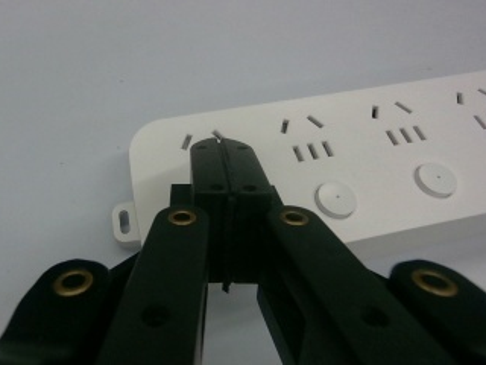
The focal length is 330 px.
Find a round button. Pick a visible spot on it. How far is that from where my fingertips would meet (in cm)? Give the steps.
Where the fingertips would meet: at (225, 188), depth ≈ 11.2 cm
Round button: at (336, 199), depth ≈ 12.2 cm
Forward = object depth − fingertip depth = 12.2 − 11.2 = 1.0 cm
Right of the fingertips ≈ 4.2 cm
Down from the fingertips ≈ 0.4 cm
Straight-line distance = √(forward² + right² + down²) = √(1.0² + 4.2² + 0.4²) = 4.3 cm
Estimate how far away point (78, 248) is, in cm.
14.7
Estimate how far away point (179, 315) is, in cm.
5.2
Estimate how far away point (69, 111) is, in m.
0.19
